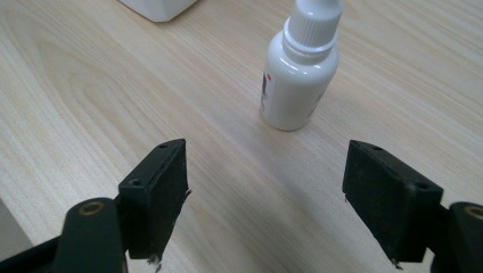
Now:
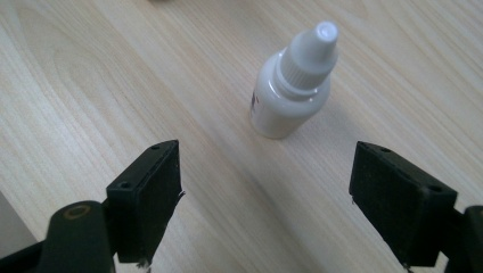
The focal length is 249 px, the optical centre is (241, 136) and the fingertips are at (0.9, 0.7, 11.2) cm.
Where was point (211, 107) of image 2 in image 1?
[222, 108]
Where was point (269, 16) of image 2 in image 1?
[267, 26]
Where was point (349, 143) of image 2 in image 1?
[367, 131]
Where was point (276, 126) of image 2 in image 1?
[289, 109]
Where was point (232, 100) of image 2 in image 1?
[242, 100]
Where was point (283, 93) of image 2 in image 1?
[294, 56]
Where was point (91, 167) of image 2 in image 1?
[104, 178]
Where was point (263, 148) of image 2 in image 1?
[279, 142]
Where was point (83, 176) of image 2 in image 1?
[96, 188]
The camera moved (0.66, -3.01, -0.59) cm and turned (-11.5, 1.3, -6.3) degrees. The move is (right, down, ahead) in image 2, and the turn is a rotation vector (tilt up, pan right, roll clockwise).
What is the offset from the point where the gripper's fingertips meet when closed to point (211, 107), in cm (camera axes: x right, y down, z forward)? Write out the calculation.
Same point in image 1: (222, 108)
Lens distortion: small
With the camera's turn undone = (222, 108) rotated by (11.5, -1.3, 6.3) degrees = (221, 53)
Parallax in y = 53 − 107 = -54 px
Pixels from centre = 53 − 136 = -83 px
Depth = (focal length × move down − pixels from centre × move ahead) / parallax = (249 × (-3.01) − (-83) × (-0.59)) / (-54) = (-749.49 − 48.97) / (-54) = -798.46 / (-54) = 14.8 cm
Right of the camera = (x − centre x) × depth / focal length = (211 − 241) × 14.8 / 249 = -1.8 cm
Down from the camera = (y − centre y) × depth / focal length = (107 − 136) × 14.8 / 249 = -1.7 cm
Offset = (right, down, depth) − fingertips = (-1.8, -1.7, 14.8) − (0.9, 0.7, 11.2) = (-2.7, -2.4, 3.6) cm
Between the fingers? no
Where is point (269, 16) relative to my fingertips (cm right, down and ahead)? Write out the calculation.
Same point in image 1: (267, 26)
Lens distortion: small
With the camera's turn undone = (267, 26) rotated by (11.5, -1.3, 6.3) degrees = (280, -36)
Parallax in y = -36 − 16 = -52 px
Pixels from centre = -36 − 136 = -172 px
Depth = (focal length × move down − pixels from centre × move ahead) / parallax = (249 × (-3.01) − (-172) × (-0.59)) / (-52) = (-749.49 − 101.48) / (-52) = -850.97 / (-52) = 16.4 cm
Right of the camera = (x − centre x) × depth / focal length = (269 − 241) × 16.4 / 249 = 1.8 cm
Down from the camera = (y − centre y) × depth / focal length = (16 − 136) × 16.4 / 249 = -7.9 cm
Offset = (right, down, depth) − fingertips = (1.8, -7.9, 16.4) − (0.9, 0.7, 11.2) = (0.9, -8.6, 5.2) cm
Between the fingers? no
